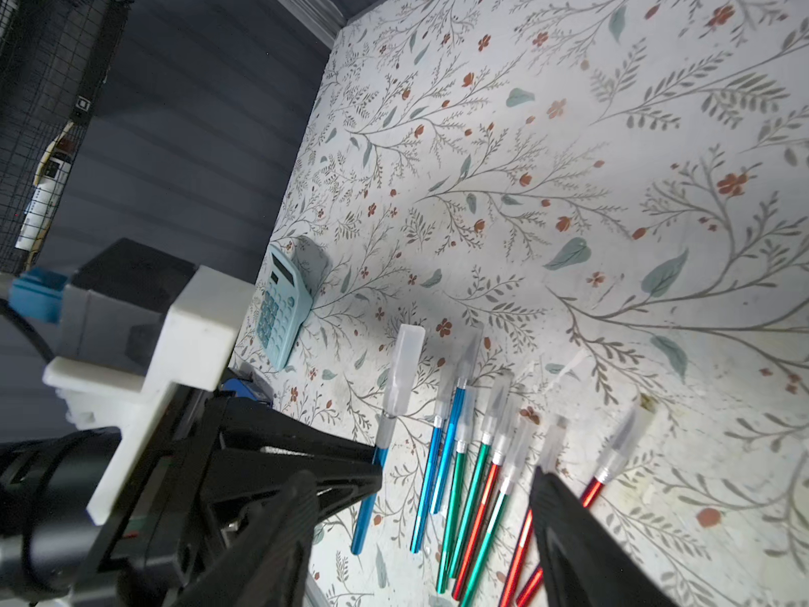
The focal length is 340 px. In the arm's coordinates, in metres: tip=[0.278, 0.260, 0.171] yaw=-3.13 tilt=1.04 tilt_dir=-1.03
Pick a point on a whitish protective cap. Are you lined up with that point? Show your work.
Whitish protective cap: pixel (556, 433)
Spot straight below the gripper: (594, 467)
Offset right in the picture ~ -0.023 m
Offset up in the picture ~ 0.018 m
Picture right, in the arm's axes = (cos(yaw), sin(yaw)) = (cos(-3.13), sin(-3.13)) = (-1.000, -0.012)
Picture up, in the arm's axes = (-sin(yaw), cos(yaw)) = (0.012, -1.000)
Move = offset right * picture right + offset up * picture up = -0.023 * (-1.000, -0.012) + 0.018 * (0.012, -1.000) = (0.023, -0.018) m
Target = tip + move = (0.278, 0.260) + (0.023, -0.018) = (0.301, 0.242) m
Distance to move = sqrt(0.023**2 + (-0.018)**2) = 0.029 m
Lined up (within 0.02 m)? 0.029 >= 0.02, so no
